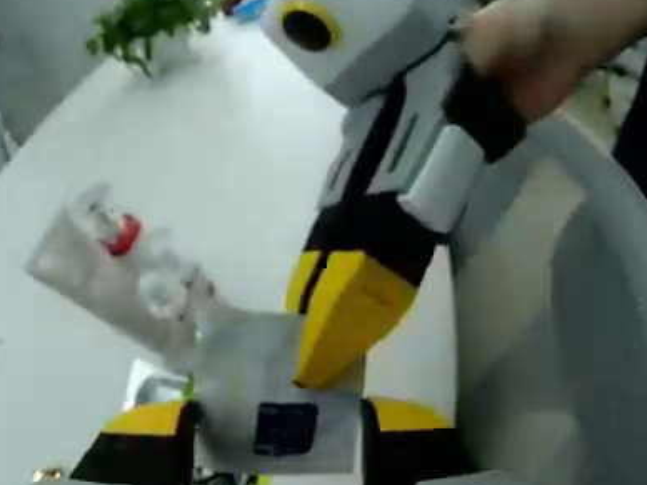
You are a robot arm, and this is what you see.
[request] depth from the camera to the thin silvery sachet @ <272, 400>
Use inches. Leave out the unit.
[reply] 4.8
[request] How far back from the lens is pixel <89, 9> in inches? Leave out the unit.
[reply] 68.8
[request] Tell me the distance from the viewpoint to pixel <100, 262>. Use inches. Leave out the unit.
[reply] 8.9
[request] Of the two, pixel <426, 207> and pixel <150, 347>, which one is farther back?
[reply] pixel <150, 347>
